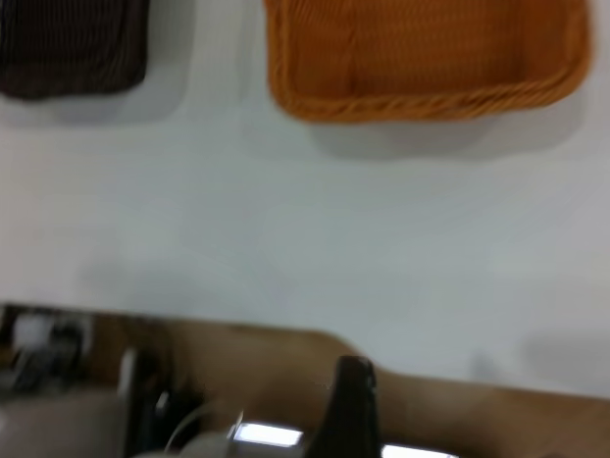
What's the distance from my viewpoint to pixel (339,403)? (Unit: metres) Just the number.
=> 0.103
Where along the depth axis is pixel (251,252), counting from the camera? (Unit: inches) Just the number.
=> 18.7
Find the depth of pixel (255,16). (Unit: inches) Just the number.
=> 20.1
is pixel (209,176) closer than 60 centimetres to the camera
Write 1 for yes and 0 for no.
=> 1
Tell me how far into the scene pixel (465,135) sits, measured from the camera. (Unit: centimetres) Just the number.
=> 43.9
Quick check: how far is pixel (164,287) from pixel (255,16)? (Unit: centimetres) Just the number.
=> 24.2
